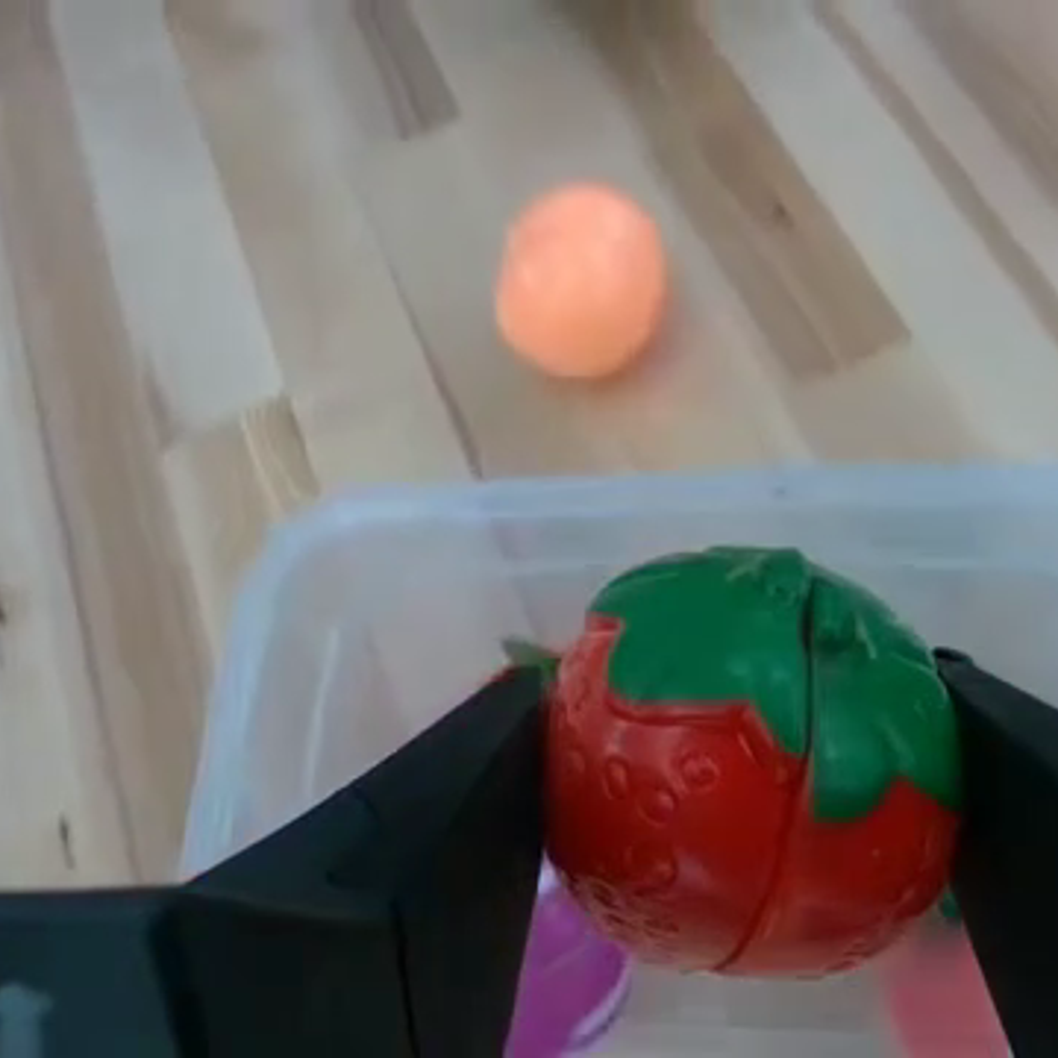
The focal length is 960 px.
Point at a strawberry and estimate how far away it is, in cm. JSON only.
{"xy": [753, 756], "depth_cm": 8.0}
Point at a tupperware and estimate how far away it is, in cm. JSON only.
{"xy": [398, 589], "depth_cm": 20.1}
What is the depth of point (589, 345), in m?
0.256
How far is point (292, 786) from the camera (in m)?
0.180
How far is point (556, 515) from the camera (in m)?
0.178
